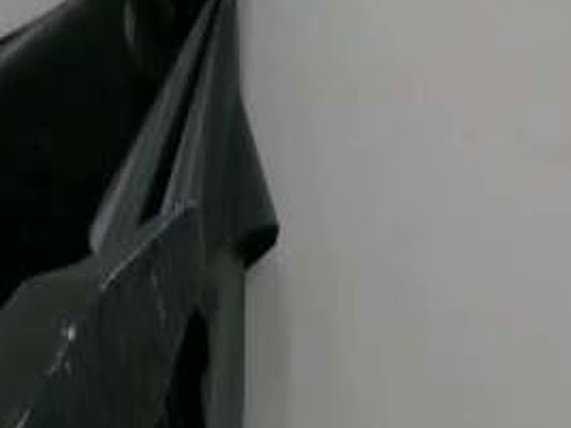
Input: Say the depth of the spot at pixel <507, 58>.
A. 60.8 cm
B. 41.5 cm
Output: B.
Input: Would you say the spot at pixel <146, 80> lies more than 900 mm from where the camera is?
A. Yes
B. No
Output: B.
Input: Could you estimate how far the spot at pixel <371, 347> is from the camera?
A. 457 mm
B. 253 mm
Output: A.
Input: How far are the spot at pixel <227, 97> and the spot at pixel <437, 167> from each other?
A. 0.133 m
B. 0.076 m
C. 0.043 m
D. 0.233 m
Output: A.
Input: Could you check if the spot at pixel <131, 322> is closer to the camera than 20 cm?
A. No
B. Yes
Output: B.
